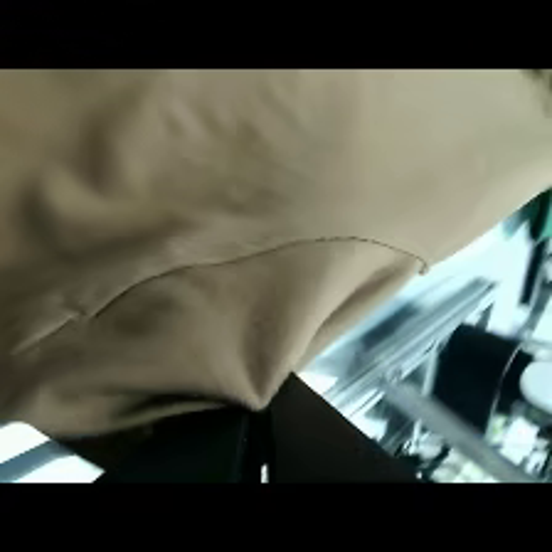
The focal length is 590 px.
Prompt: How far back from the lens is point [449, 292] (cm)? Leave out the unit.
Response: 70.8

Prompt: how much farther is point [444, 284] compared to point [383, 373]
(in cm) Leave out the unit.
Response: 10.9

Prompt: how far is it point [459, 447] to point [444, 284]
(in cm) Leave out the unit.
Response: 23.1

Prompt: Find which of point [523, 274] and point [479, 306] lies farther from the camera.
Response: point [523, 274]

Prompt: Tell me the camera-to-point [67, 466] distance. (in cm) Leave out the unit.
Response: 29.6

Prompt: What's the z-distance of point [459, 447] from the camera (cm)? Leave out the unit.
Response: 50.3

